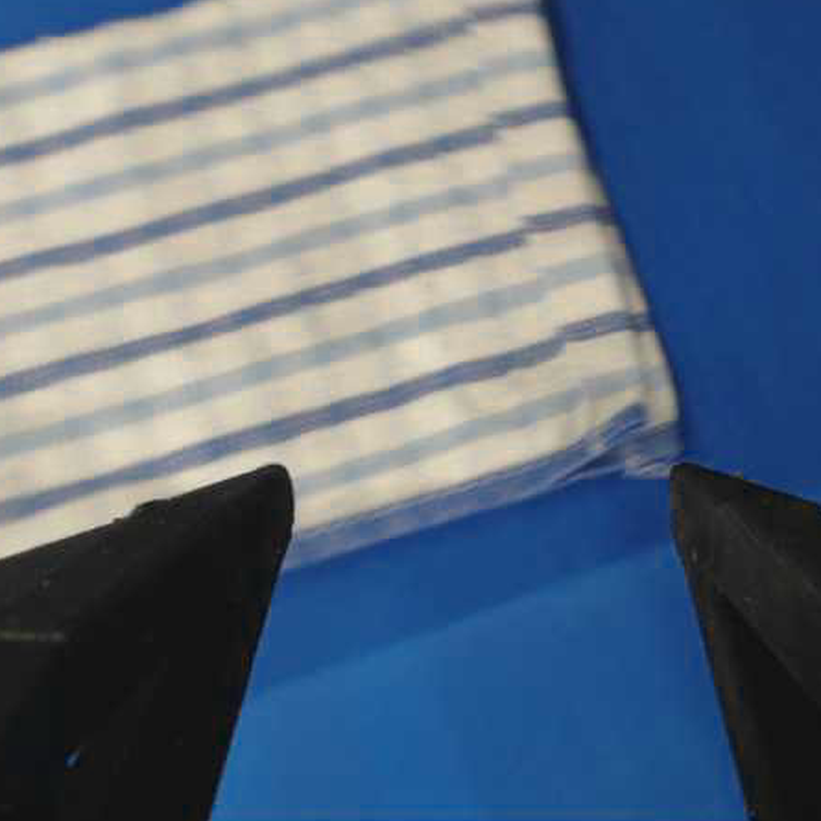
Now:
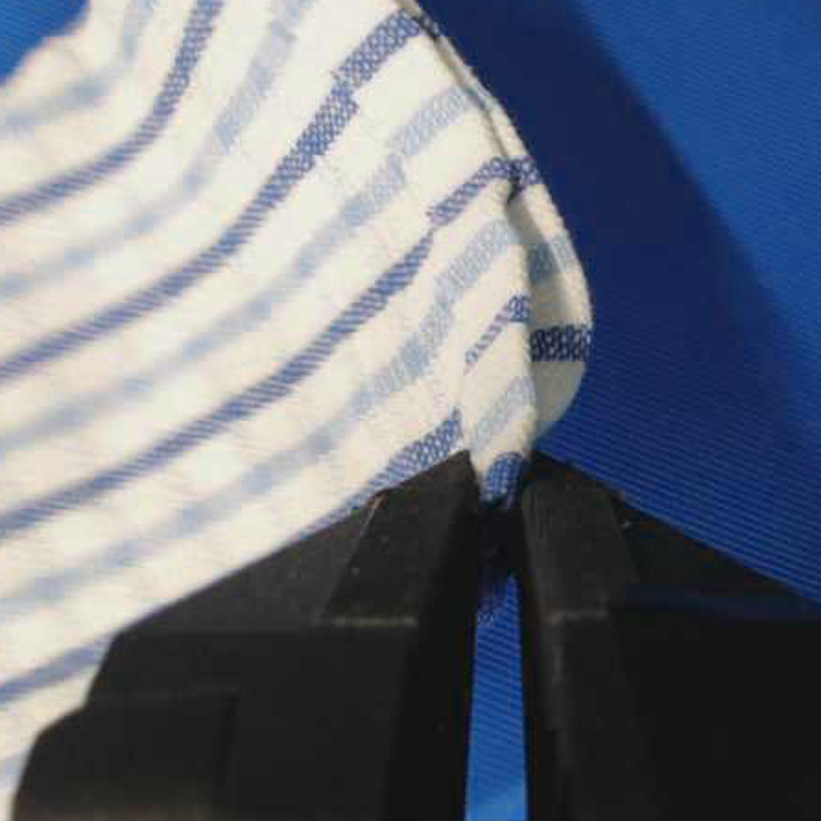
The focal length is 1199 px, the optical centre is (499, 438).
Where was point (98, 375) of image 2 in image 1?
[387, 205]
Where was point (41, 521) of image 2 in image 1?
[340, 308]
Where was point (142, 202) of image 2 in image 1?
[428, 77]
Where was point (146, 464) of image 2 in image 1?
[420, 275]
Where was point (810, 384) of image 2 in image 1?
out of view
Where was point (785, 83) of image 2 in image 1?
out of view
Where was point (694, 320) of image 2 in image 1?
out of view
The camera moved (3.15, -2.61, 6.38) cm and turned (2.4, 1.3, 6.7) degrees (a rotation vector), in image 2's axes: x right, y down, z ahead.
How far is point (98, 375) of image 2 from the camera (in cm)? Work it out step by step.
Same point in image 1: (387, 205)
Lens distortion: small
Without the rotation = (387, 205) rotated by (-2.4, -1.3, -6.7) degrees = (337, 272)
Disparity in x = 337 − 98 = 239 px
Pixels from centre = 337 − 499 = -162 px
Depth = (focal length × move right − pixels from centre × move ahead) / disparity = (1199 × 3.15 − (-162) × 6.38) / 239 = (3776.85 − (-1033.56)) / 239 = 4810.41 / 239 = 20.1 cm
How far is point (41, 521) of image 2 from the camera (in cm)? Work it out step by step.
Same point in image 1: (340, 308)
Lens distortion: small
Without the rotation = (340, 308) rotated by (-2.4, -1.3, -6.7) degrees = (302, 379)
Disparity in x = 302 − 41 = 261 px
Pixels from centre = 302 − 499 = -197 px
Depth = (focal length × move right − pixels from centre × move ahead) / disparity = (1199 × 3.15 − (-197) × 6.38) / 261 = (3776.85 − (-1256.86)) / 261 = 5033.71 / 261 = 19.3 cm
